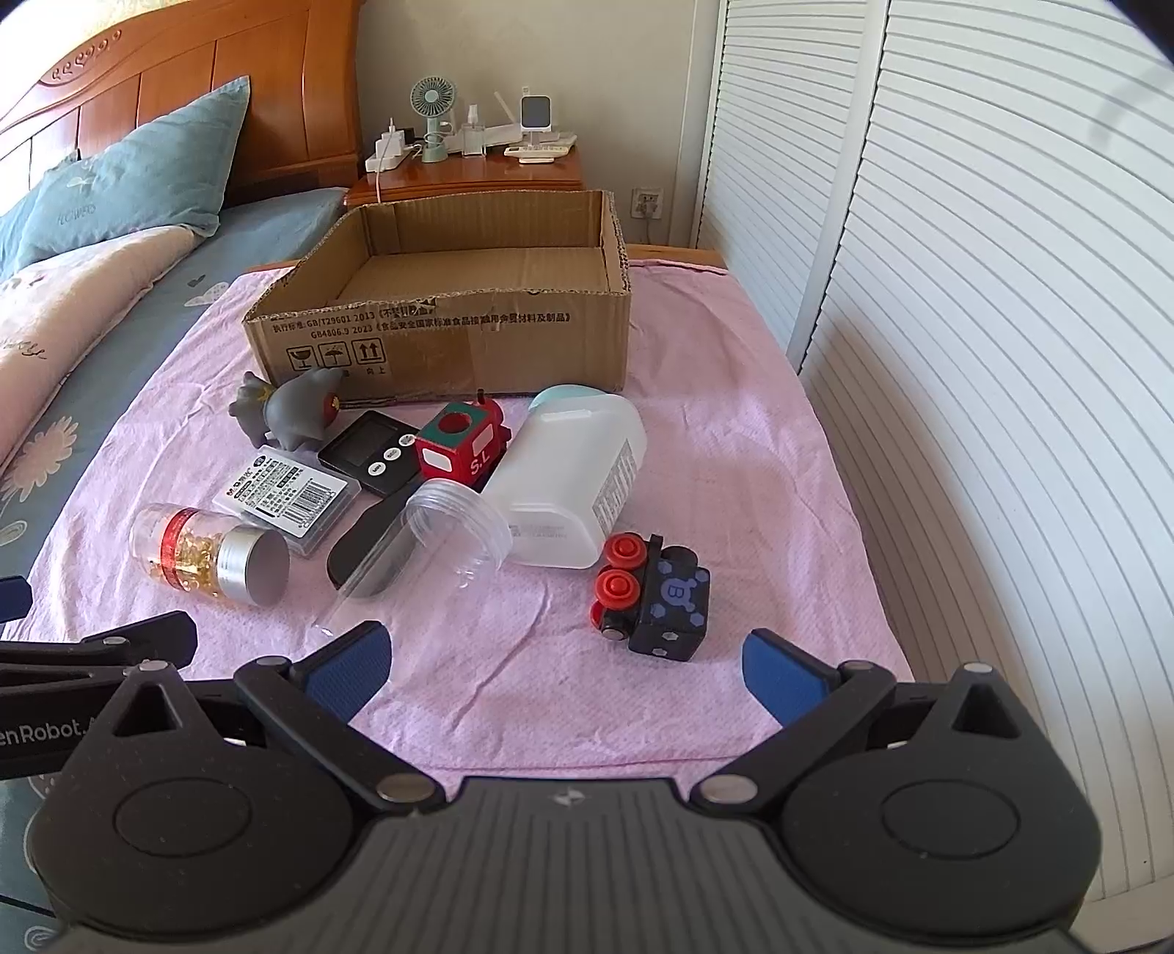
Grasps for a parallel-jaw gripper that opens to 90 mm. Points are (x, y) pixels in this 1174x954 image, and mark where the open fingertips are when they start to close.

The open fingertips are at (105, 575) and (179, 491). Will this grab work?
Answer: No

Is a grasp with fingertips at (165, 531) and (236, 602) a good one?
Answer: No

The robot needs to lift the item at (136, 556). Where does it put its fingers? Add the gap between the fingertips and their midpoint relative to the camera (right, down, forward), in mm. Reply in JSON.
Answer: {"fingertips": [[176, 632], [243, 507]], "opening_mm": 85, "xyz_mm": [-195, 34, 248]}

